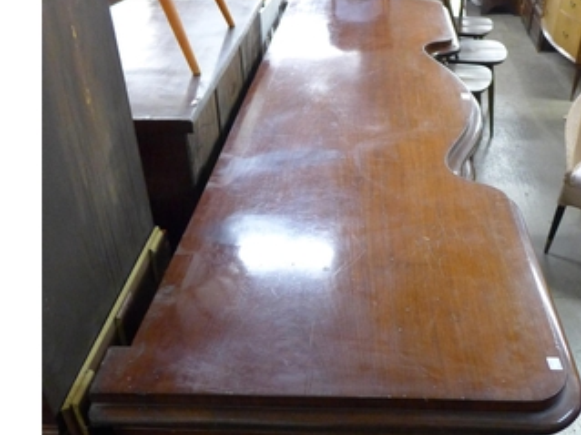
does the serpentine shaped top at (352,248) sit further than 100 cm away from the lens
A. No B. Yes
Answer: B.
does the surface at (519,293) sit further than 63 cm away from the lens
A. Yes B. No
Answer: A.
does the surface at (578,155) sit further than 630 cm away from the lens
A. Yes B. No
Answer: B.
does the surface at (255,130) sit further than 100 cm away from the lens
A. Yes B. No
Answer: A.
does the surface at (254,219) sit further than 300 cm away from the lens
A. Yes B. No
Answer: B.
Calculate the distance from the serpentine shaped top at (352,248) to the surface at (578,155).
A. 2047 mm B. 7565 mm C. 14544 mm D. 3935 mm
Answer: A.
